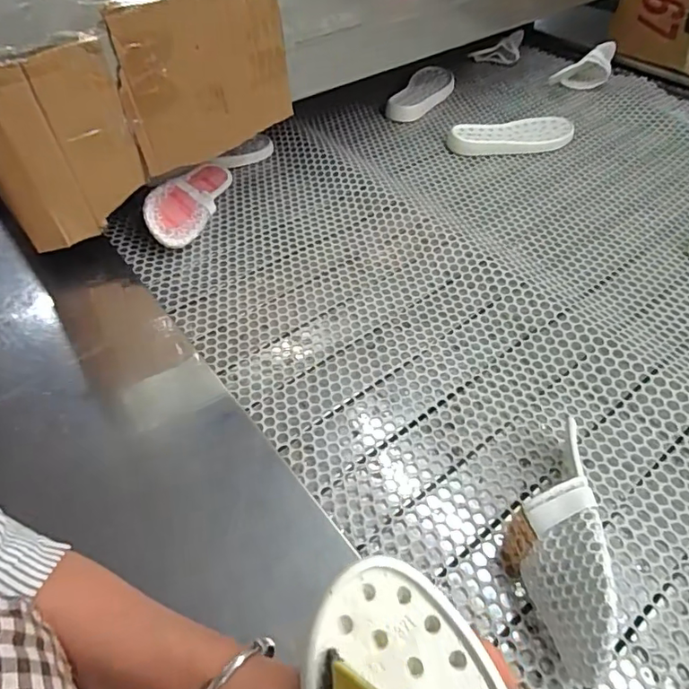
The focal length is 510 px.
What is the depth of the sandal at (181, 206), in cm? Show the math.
Endpoints: (215, 164), (164, 246)
Actual size ≈ 15.2 cm
Apparent size = sqrt((215 - 164)^2 + (246 - 164)^2) = 97 px
Depth = focal length * actual size / apparent size = 510 * 15.2 / 97 = 79.9 cm
